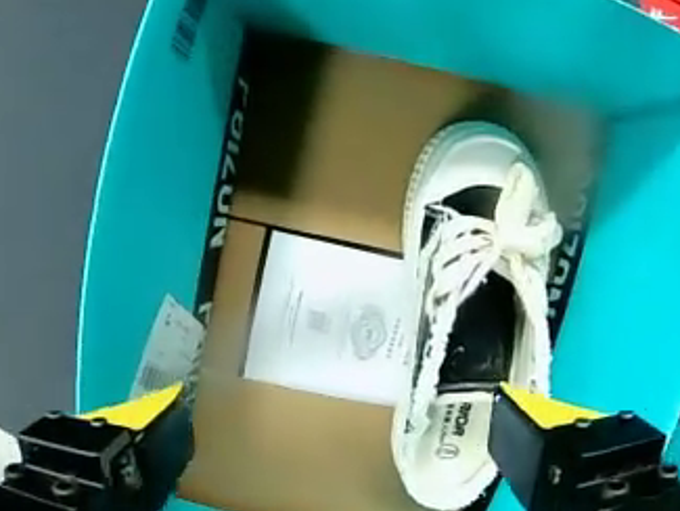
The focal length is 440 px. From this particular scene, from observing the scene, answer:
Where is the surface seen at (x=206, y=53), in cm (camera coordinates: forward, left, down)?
(21.1, 7.2, -10.8)

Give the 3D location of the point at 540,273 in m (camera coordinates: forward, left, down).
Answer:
(0.232, -0.114, 0.011)

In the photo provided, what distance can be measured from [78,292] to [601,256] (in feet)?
1.303

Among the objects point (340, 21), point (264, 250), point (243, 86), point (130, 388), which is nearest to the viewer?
point (130, 388)

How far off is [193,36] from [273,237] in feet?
0.508

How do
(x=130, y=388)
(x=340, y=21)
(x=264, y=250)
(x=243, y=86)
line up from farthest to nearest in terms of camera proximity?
(x=264, y=250) → (x=243, y=86) → (x=340, y=21) → (x=130, y=388)

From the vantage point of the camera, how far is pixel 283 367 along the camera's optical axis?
319mm

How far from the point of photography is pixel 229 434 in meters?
0.323

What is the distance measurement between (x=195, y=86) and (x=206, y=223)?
0.088m

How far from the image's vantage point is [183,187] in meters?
0.224

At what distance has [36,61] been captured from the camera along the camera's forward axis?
0.303m

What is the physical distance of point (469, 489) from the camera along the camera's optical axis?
0.870 feet

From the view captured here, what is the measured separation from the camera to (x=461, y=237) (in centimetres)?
23.1

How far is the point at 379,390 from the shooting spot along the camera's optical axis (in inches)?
12.59

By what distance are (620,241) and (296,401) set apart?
0.255 meters

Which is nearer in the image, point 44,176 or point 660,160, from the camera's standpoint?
point 660,160

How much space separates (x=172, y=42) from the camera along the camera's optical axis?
0.174 meters

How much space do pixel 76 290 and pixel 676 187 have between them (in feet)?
1.426

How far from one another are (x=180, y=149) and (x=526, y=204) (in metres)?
0.189

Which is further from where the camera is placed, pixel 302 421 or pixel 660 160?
pixel 302 421

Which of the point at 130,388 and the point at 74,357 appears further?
the point at 74,357

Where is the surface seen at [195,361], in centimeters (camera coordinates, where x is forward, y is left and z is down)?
(29.5, 10.2, 7.5)

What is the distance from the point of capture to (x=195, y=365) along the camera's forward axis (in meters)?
0.297
